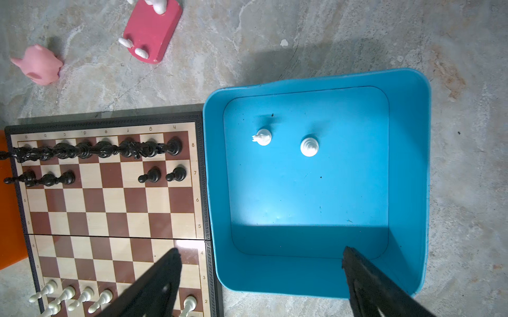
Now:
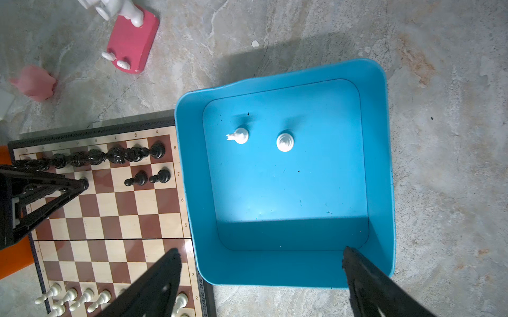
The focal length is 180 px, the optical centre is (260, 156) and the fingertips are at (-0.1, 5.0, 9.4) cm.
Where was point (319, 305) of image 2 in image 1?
[332, 312]
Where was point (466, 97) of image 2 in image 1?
[494, 114]
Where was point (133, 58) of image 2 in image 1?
[152, 47]
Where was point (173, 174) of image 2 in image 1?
[189, 172]
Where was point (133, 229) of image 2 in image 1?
[141, 227]
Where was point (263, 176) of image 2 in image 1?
[284, 179]
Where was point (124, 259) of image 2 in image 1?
[130, 258]
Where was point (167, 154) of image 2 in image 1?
[184, 151]
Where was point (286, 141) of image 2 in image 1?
[313, 145]
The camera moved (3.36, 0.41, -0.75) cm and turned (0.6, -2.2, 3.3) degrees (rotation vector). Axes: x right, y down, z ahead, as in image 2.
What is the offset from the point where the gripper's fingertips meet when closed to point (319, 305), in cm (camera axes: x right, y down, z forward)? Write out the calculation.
Match in image 1: (332, 312)
Lens distortion: small
Without the rotation = (332, 312) rotated by (-0.6, 2.2, -3.3) degrees = (350, 313)
Shift in x = 350 − 319 = 31 px
Pixels from centre = 350 − 260 = 90 px
Depth = (focal length × move right − pixels from centre × move ahead) ÷ shift = (180 × 3.36 − 90 × (-0.75)) ÷ 31 = (604.8 − (-67.5)) ÷ 31 = 672.3 ÷ 31 = 21.7 cm
Right of the camera ≈ 7.1 cm
Down from the camera ≈ 16.9 cm
Offset = (right, down, depth) − fingertips = (7.1, 16.9, 21.7) − (-0.1, 5.0, 9.4) = (7.2, 11.9, 12.3) cm
Between the fingers? no
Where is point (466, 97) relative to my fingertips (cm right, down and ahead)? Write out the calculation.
Match in image 1: (494, 114)
Lens distortion: small
Without the rotation = (494, 114) rotated by (-0.6, 2.2, -3.3) degrees = (510, 100)
Shift in x = 510 − 466 = 44 px
Pixels from centre = 510 − 260 = 250 px
Depth = (focal length × move right − pixels from centre × move ahead) ÷ shift = (180 × 3.36 − 250 × (-0.75)) ÷ 44 = (604.8 − (-187.5)) ÷ 44 = 792.3 ÷ 44 = 18.0 cm
Right of the camera ≈ 20.6 cm
Down from the camera ≈ -5.6 cm
Offset = (right, down, depth) − fingertips = (20.6, -5.6, 18.0) − (-0.1, 5.0, 9.4) = (20.7, -10.6, 8.6) cm
Between the fingers? no
